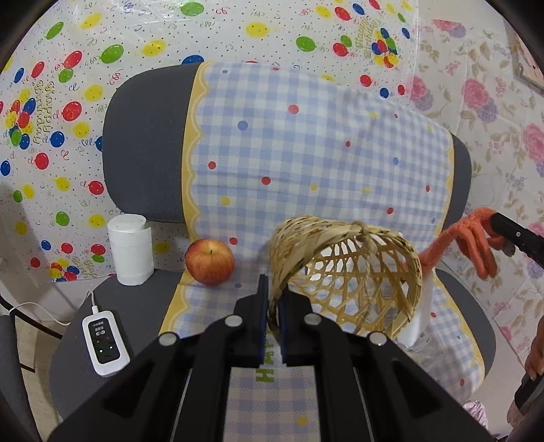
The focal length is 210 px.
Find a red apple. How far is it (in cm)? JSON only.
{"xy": [210, 261], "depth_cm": 31.5}
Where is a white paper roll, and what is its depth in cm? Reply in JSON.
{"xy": [130, 253], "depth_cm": 27.3}
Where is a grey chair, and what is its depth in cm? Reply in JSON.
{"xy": [146, 153], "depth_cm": 27.8}
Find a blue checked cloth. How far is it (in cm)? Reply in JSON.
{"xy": [306, 153], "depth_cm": 29.1}
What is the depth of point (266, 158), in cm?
29.3
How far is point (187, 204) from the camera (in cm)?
31.9
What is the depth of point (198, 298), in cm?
31.1
